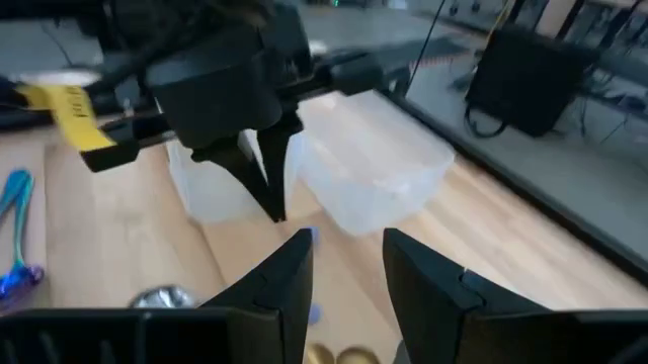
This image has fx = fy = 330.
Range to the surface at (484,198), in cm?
45.0 centimeters

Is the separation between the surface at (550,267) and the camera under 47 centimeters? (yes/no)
yes

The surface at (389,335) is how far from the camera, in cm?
29.4 centimeters

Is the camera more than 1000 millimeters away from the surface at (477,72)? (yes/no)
yes

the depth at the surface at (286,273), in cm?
7.1 centimeters

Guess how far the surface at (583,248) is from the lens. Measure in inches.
15.8 inches

